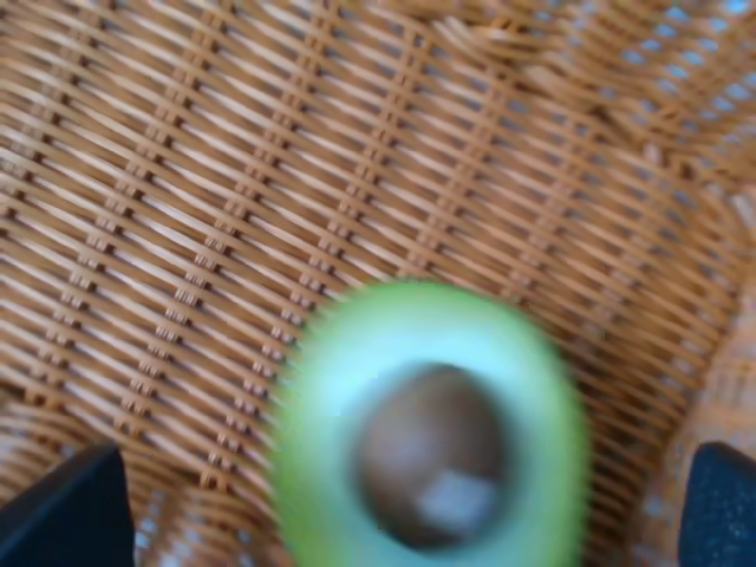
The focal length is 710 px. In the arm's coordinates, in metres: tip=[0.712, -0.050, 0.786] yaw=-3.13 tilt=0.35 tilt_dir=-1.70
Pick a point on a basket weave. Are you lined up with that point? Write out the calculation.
Basket weave: pixel (236, 177)
Going straight down, the gripper lands at: (386, 415)
Offset right in the picture ≈ -0.039 m
Offset up in the picture ≈ 0.058 m
Picture right, in the arm's axes = (cos(yaw), sin(yaw)) = (cos(-3.13), sin(-3.13)) = (-1.000, -0.012)
Picture up, in the arm's axes = (-sin(yaw), cos(yaw)) = (0.012, -1.000)
Move = offset right × picture right + offset up × picture up = -0.039 × (-1.000, -0.012) + 0.058 × (0.012, -1.000) = (0.040, -0.058) m
New position = tip + move = (0.712, -0.050) + (0.040, -0.058) = (0.752, -0.108) m
Distance to move = √(0.040² + (-0.058)²) = 0.070 m
Lined up (within 0.02 m)? 0.070 ≥ 0.02, so no
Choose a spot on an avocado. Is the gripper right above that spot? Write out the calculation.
Avocado: pixel (431, 431)
Going straight down, the gripper lands at: (386, 415)
Offset right in the picture ≈ 0.010 m
Offset up in the picture ≈ -0.004 m
Picture right, in the arm's axes = (cos(yaw), sin(yaw)) = (cos(-3.13), sin(-3.13)) = (-1.000, -0.012)
Picture up, in the arm's axes = (-sin(yaw), cos(yaw)) = (0.012, -1.000)
Move = offset right × picture right + offset up × picture up = 0.010 × (-1.000, -0.012) + (-0.004) × (0.012, -1.000) = (-0.010, 0.004) m
New position = tip + move = (0.712, -0.050) + (-0.010, 0.004) = (0.702, -0.046) m
Distance to move = √((-0.010)² + 0.004²) = 0.011 m
Lined up (within 0.02 m)? 0.011 < 0.02, so yes
